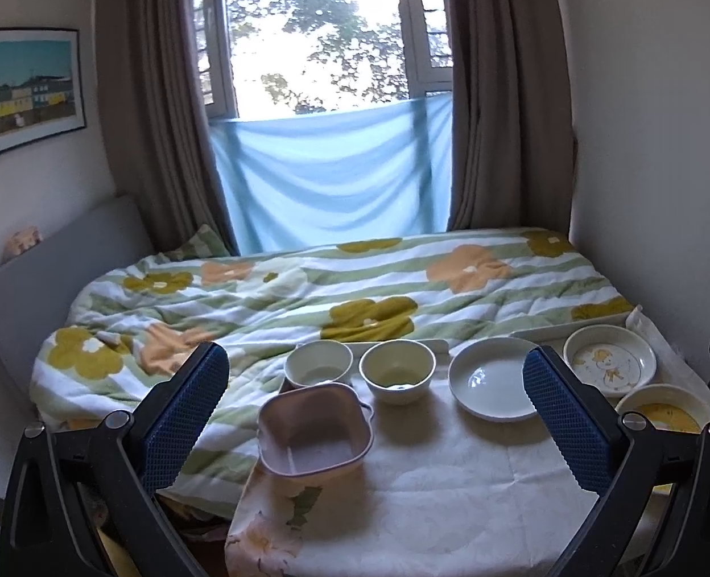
Query: How far into the scene is the pink bowl at x=314, y=445, counting from the camera? I need it in metres. Reply in plain English.
Result: The pink bowl at x=314, y=445 appears at a camera distance of 0.47 m.
Query: Distance of the spot at x=115, y=197 from camera < 2 m? Answer yes or no.
Result: Yes.
Query: What's the distance between the pink bowl at x=314, y=445 and the spot at x=386, y=112? I need it in metres. Reply in plain English.
Result: The straight-line distance between the pink bowl at x=314, y=445 and the spot at x=386, y=112 is 1.41 m.
Query: What's the distance to the spot at x=515, y=156 from the camera position? I need it in metres. Reply in plain English.
Result: The distance between the lens and the spot at x=515, y=156 is 1.30 m.
Query: From where this photo was taken, how far away is the spot at x=94, y=330? I need it in metres. Reply in plain English.
Result: The camera is separated from the spot at x=94, y=330 by 0.93 m.
Query: Note to self: check how much farther the spot at x=215, y=70 is from the camera than the spot at x=572, y=326. I need it in metres. Reply in plain English.
Result: Along the viewing axis, the spot at x=215, y=70 lies beyond the spot at x=572, y=326 by 0.78 m.
Query: So how far is the spot at x=115, y=197 from the spot at x=515, y=156? I need it in metres. Reply in plain English.
Result: The direct distance between the spot at x=115, y=197 and the spot at x=515, y=156 works out to 1.91 m.
Query: Which one is deeper in the image, the spot at x=386, y=112 or the spot at x=357, y=205? Reply in plain English.
Result: Of the spot at x=357, y=205 and the spot at x=386, y=112, the one sitting further away is the spot at x=357, y=205.
